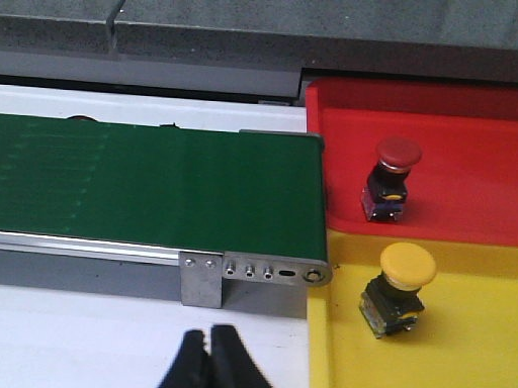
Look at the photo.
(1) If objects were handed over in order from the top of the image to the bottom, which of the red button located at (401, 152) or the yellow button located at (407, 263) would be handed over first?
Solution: the red button
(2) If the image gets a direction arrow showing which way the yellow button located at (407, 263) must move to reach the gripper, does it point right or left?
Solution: left
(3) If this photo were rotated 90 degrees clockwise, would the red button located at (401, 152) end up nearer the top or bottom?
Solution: bottom
